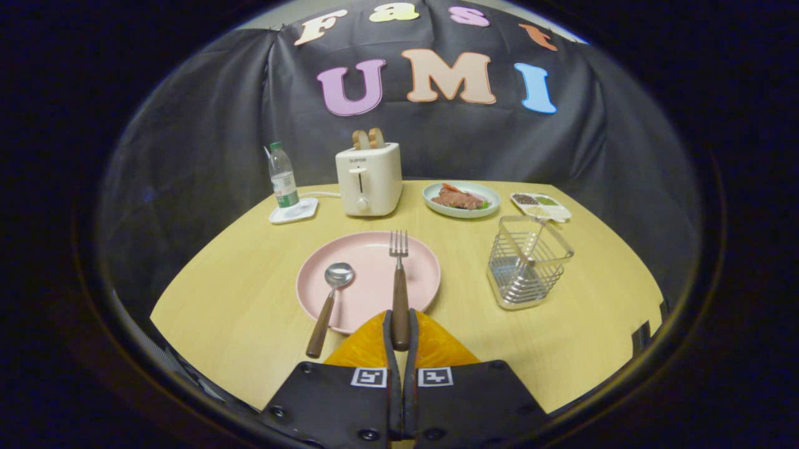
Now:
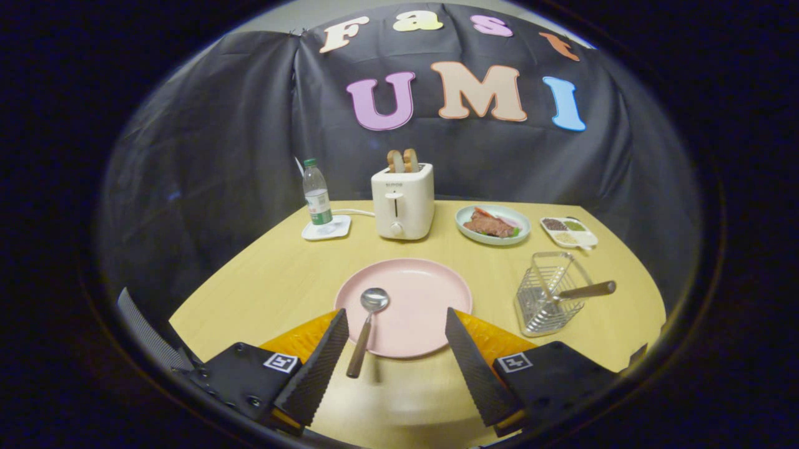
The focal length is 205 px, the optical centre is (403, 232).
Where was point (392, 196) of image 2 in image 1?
[356, 171]
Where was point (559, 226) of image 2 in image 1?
[530, 200]
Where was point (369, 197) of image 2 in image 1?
[336, 178]
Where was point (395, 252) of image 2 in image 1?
[361, 228]
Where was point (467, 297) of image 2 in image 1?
[435, 268]
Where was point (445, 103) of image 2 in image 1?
[414, 87]
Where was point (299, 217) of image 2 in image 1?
[267, 203]
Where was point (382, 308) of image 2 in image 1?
[347, 283]
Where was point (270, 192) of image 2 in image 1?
[240, 182]
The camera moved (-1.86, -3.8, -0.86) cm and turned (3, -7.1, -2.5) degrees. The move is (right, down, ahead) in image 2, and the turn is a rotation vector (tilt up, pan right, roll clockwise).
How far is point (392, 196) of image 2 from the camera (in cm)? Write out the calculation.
Same point in image 1: (356, 171)
Lens distortion: too large to triangulate
Depth ≈ 42.2 cm
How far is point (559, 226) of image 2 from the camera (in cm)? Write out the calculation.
Same point in image 1: (530, 200)
Lens distortion: too large to triangulate
Depth ≈ 46.3 cm
